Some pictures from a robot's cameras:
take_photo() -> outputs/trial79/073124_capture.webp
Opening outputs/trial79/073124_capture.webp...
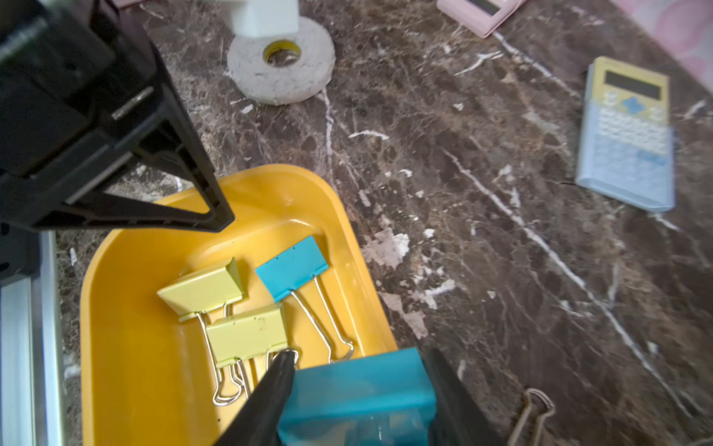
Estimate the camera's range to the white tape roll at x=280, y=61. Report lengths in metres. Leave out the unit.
0.294

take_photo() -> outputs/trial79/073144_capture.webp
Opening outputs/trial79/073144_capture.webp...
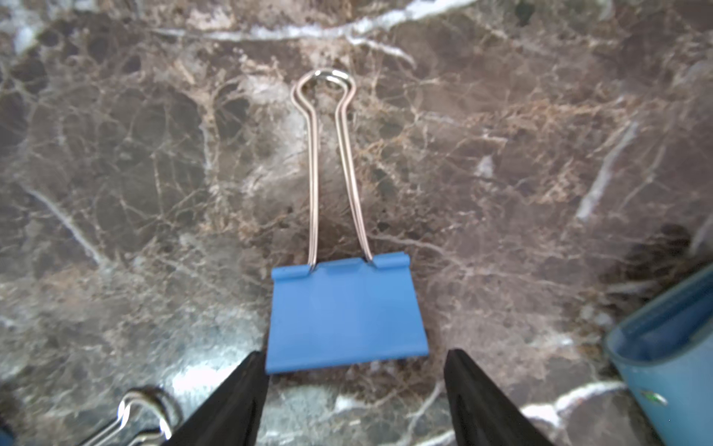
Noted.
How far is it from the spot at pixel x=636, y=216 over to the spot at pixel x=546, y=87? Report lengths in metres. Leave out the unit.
0.063

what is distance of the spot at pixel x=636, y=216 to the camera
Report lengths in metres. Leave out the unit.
0.104

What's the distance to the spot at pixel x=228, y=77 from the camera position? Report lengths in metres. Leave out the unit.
0.090

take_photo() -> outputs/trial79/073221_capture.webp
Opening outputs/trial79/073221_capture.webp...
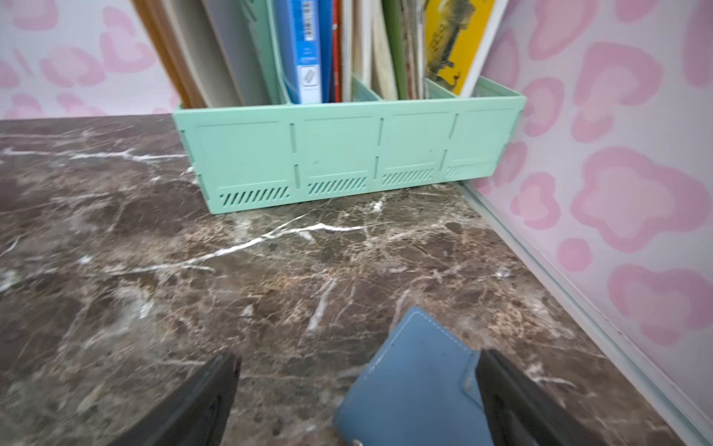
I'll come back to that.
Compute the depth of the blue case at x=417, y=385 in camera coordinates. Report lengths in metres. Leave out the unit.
0.126

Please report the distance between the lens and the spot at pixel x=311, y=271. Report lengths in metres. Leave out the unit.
0.198

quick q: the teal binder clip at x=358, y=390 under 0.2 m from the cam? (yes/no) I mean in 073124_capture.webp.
yes

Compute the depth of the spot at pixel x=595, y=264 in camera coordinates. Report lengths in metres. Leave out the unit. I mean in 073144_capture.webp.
0.104

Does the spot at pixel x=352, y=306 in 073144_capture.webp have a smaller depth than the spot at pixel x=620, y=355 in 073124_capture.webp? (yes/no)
yes

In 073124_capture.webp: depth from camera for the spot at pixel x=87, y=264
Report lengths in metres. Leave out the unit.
0.217

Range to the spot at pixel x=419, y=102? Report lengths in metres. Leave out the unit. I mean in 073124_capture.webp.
0.279

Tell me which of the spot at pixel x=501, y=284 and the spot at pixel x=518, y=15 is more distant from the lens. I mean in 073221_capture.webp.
spot at pixel x=518, y=15

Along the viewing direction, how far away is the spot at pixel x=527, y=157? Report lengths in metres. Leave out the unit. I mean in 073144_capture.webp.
0.099

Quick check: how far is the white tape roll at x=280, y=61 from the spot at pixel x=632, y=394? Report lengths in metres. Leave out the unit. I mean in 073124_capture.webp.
0.439

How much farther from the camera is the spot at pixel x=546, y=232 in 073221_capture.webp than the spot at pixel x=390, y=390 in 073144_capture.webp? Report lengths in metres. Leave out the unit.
0.189

